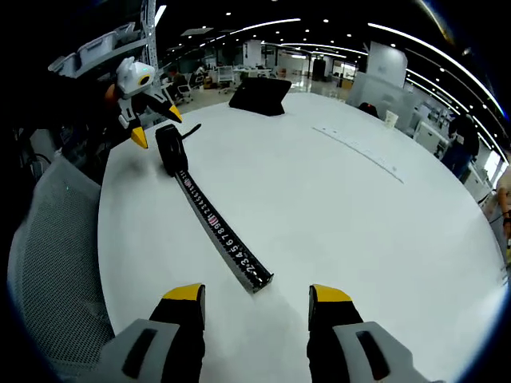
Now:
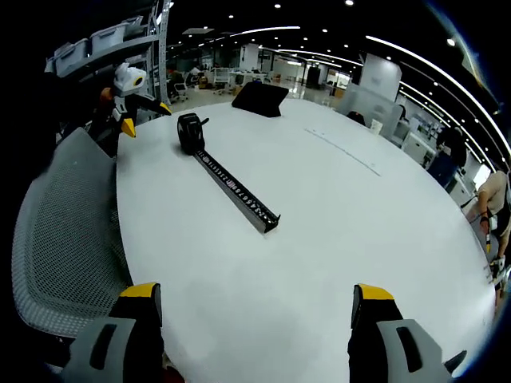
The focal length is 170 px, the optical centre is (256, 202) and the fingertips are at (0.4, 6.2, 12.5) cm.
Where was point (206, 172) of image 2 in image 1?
[186, 200]
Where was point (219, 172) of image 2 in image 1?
[200, 200]
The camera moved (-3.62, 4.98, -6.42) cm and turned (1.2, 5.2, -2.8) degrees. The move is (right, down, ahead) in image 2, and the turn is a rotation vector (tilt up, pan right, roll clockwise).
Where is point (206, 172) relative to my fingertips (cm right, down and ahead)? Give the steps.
Match in image 1: (186, 200)
Lens distortion: small
Without the rotation = (186, 200) rotated by (-1.2, -5.2, 2.8) degrees = (167, 200)
Disparity in x = 167 − 206 = -39 px
Pixels from centre = 167 − 256 = -89 px
Depth = (focal length × move right − pixels from centre × move ahead) ÷ disparity = (170 × (-3.62) − (-89) × (-6.42)) ÷ (-39) = (-615.4 − 571.38) ÷ (-39) = -1186.78 ÷ (-39) = 30.4 cm
Right of the camera ≈ -9.4 cm
Down from the camera ≈ -5.6 cm
From the fingertips = (right, down, depth) − fingertips = (-9.4, -5.6, 30.4) − (0.4, 6.2, 12.5) = (-9.8, -11.8, 17.9) cm
Between the fingers? no
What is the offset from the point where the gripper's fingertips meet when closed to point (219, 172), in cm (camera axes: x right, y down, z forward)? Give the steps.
Match in image 1: (200, 200)
Lens distortion: small
Without the rotation = (200, 200) rotated by (-1.2, -5.2, 2.8) degrees = (182, 200)
Disparity in x = 182 − 219 = -37 px
Pixels from centre = 182 − 256 = -74 px
Depth = (focal length × move right − pixels from centre × move ahead) ÷ disparity = (170 × (-3.62) − (-74) × (-6.42)) ÷ (-37) = (-615.4 − 475.08) ÷ (-37) = -1090.48 ÷ (-37) = 29.5 cm
Right of the camera ≈ -6.7 cm
Down from the camera ≈ -5.4 cm
From the fingertips = (right, down, depth) − fingertips = (-6.7, -5.4, 29.5) − (0.4, 6.2, 12.5) = (-7.1, -11.6, 17.0) cm
Between the fingers? no
